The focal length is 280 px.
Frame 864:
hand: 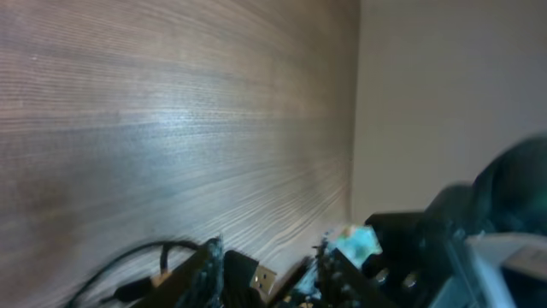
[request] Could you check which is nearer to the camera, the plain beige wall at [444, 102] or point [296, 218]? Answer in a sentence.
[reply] It looks like point [296, 218] is nearer.
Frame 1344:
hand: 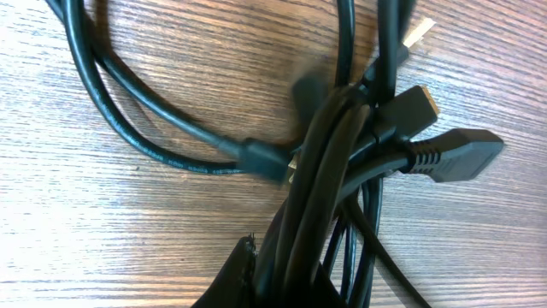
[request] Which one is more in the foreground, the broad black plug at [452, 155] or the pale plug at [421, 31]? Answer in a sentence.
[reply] The broad black plug is nearer the lens.
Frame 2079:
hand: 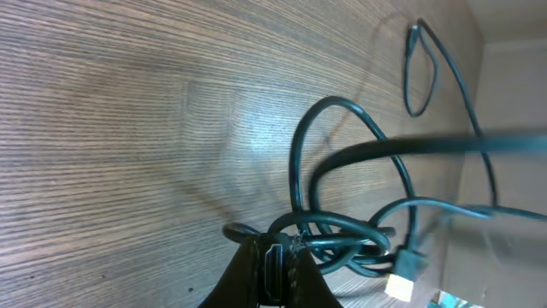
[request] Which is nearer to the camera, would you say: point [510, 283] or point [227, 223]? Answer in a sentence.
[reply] Point [227, 223] is nearer the lens.
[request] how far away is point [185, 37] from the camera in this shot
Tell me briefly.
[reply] Roughly 6.6 inches.
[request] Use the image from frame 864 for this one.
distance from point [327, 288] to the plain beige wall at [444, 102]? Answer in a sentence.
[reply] The distance is about 36.0 inches.
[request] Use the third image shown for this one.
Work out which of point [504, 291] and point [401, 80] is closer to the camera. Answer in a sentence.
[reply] I'd say point [401, 80].
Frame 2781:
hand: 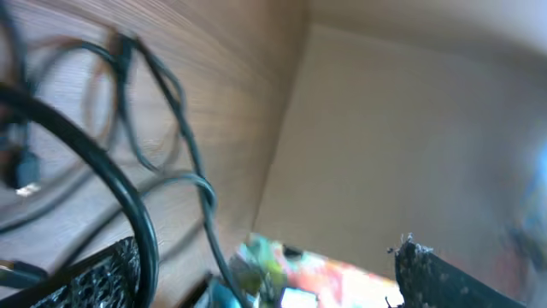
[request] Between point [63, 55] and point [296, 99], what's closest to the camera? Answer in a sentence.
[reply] Point [63, 55] is closer.
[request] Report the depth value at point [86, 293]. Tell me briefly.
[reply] Looks like 2.7 inches.
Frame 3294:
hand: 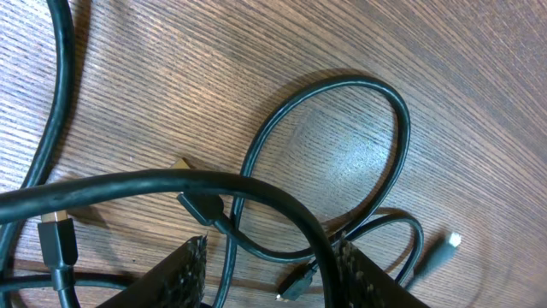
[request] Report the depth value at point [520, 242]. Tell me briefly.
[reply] 10.1 inches, roughly.
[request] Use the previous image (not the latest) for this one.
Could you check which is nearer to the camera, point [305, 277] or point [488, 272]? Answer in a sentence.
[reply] Pretty sure it's point [488, 272].
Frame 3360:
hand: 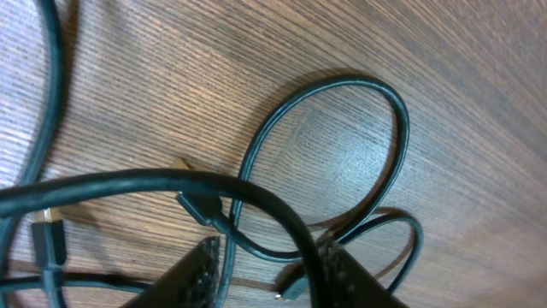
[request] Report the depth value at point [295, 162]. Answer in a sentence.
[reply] It's 5.9 inches away.
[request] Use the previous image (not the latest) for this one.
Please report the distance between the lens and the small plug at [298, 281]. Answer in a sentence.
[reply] It's 7.3 inches away.
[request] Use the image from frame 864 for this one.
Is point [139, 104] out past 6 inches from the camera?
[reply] yes
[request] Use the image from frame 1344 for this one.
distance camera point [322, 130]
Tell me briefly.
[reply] 3.0 inches or so.
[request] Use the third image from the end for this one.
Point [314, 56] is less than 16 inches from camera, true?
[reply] no
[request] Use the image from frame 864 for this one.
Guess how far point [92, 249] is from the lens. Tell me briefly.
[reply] About 9.1 inches from the camera.
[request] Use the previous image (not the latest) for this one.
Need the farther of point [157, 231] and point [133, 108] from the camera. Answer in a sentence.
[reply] Point [157, 231] lies farther out.
